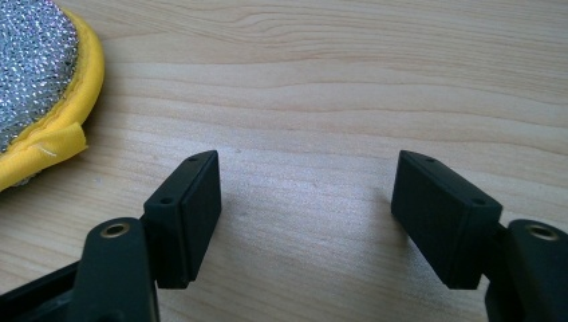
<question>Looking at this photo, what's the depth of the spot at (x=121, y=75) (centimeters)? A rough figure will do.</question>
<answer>14</answer>
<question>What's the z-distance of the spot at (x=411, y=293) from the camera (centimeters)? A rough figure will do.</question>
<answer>10</answer>
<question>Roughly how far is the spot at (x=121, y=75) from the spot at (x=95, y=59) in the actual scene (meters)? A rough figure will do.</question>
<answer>0.02</answer>
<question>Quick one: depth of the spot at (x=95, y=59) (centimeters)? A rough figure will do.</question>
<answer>12</answer>
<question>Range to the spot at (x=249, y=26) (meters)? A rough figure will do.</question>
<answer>0.16</answer>
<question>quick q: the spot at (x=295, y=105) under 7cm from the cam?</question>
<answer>no</answer>
